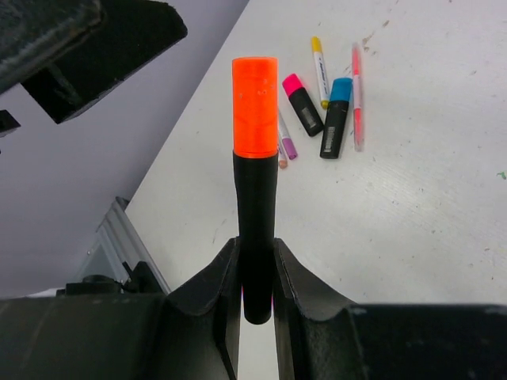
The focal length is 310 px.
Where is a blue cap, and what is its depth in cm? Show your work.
Location: (341, 89)
Edges: (341, 77), (341, 100)
Apparent size = 100 - 77 = 23 px
Real size ≈ 3.0 cm
Depth = focal length · real size / apparent size = 310 · 3.0 / 23 = 40.4 cm
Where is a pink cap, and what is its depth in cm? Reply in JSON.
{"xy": [293, 81], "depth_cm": 44.1}
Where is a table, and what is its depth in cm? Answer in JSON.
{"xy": [412, 199], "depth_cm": 31.9}
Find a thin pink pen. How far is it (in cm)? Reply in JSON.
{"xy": [356, 95], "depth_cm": 38.9}
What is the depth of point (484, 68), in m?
0.310
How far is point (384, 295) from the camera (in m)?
0.311
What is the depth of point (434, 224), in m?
0.301
